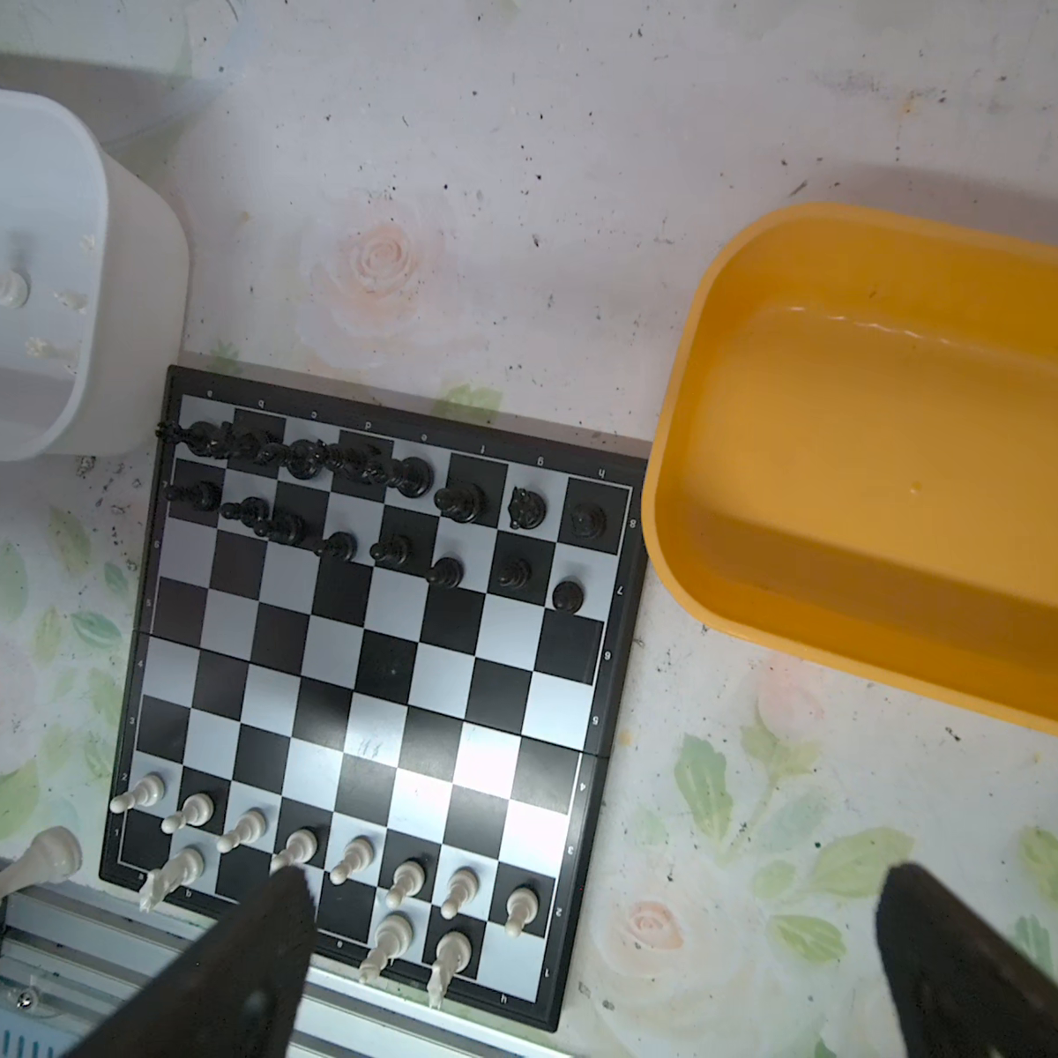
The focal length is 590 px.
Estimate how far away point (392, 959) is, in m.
0.322
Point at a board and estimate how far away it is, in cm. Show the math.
Pixel: (392, 711)
Endpoints: (132, 652), (611, 744)
Span in pixels = √((611 − 132)² + (744 − 652)²) = 488 px
Physical span ≈ 27.9 cm
Depth = focal length × physical span / span in pixels = 590 × 27.9 / 488 = 33.7 cm
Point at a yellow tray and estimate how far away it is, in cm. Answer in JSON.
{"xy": [1009, 465], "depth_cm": 28.1}
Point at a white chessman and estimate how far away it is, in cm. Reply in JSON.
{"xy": [392, 938], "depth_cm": 31.1}
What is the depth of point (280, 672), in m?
0.326
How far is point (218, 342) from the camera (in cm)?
34.3
